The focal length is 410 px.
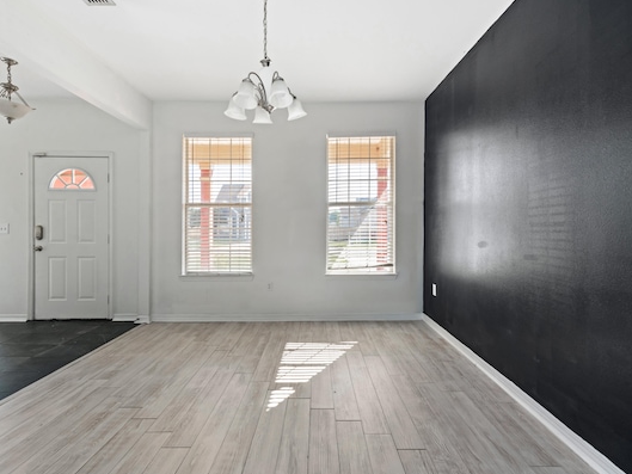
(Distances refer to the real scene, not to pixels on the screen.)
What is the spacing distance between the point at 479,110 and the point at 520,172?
0.93 metres

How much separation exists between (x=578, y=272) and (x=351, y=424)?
61.5 inches

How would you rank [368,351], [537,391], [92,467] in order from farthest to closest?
[368,351], [537,391], [92,467]

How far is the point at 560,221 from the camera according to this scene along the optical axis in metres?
2.35

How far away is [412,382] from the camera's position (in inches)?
127

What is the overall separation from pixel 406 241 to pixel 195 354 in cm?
289

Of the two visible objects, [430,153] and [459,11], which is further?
[430,153]

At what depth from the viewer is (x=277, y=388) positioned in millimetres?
3089

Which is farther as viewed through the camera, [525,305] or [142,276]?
[142,276]

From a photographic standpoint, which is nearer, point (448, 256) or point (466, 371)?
point (466, 371)

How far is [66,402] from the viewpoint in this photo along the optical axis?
9.32 ft

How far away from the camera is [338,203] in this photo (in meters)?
5.26

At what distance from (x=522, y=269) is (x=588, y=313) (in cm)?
68

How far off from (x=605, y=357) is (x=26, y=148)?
20.5 ft

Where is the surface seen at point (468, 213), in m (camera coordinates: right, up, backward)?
(1.40, 0.22, -3.75)

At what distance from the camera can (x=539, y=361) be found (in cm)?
261

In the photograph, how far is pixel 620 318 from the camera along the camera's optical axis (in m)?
1.90

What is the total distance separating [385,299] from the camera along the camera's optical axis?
530cm

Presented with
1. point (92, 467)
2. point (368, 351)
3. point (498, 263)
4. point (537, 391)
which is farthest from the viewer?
point (368, 351)

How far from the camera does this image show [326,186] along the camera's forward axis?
5.24m

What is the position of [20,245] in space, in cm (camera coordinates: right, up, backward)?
(-376, -10, -521)

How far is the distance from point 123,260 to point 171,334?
1.35 m

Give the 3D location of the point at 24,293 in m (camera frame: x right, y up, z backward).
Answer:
(-3.70, -0.71, -5.21)
